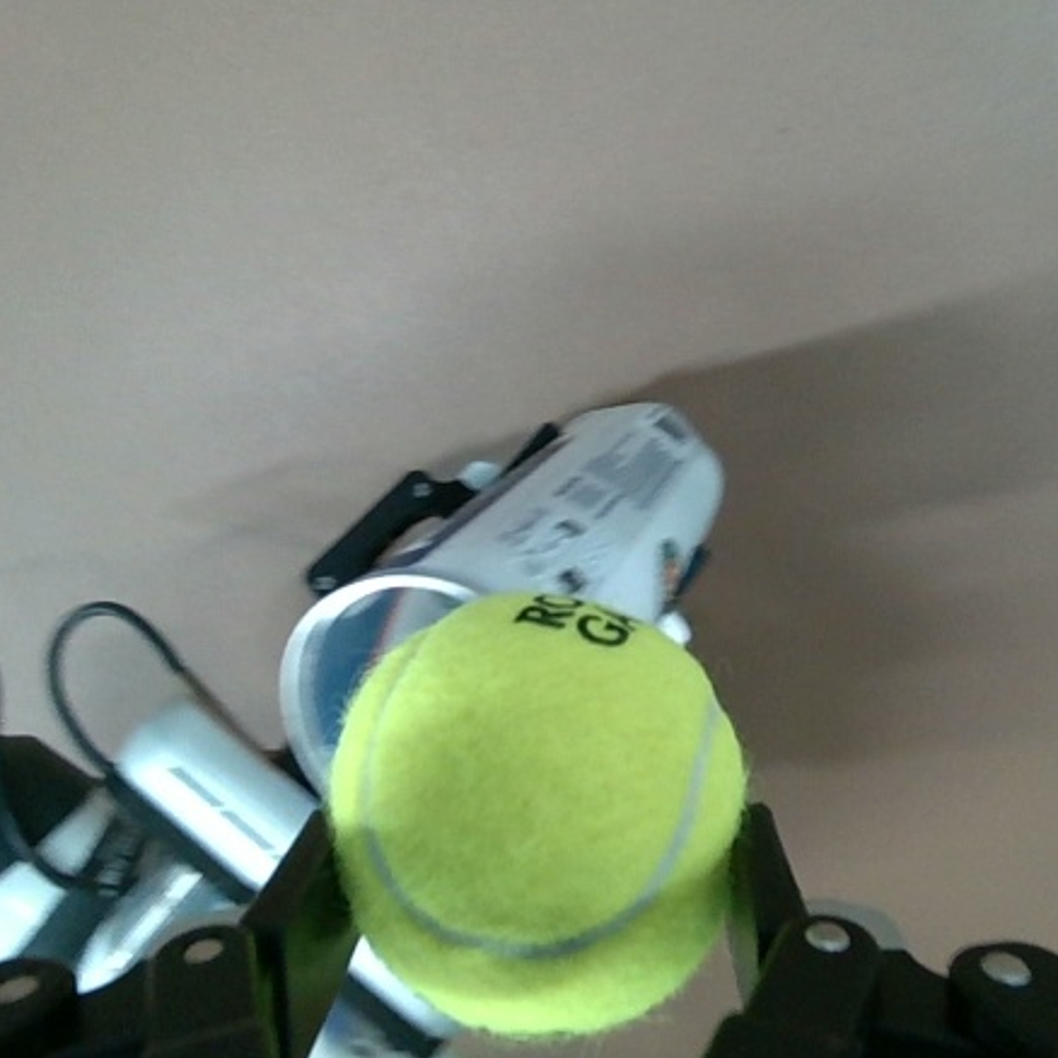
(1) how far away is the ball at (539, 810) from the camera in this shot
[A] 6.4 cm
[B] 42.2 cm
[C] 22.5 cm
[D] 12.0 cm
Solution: D
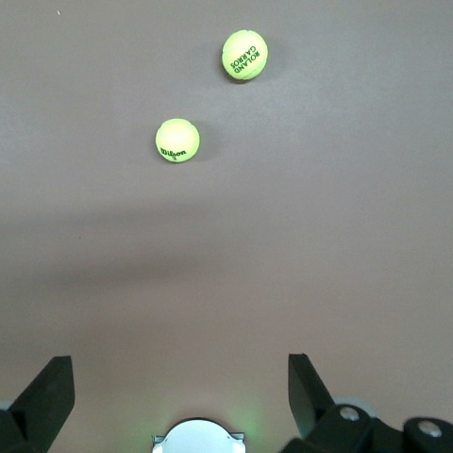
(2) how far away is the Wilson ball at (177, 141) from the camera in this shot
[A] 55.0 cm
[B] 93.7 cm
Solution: A
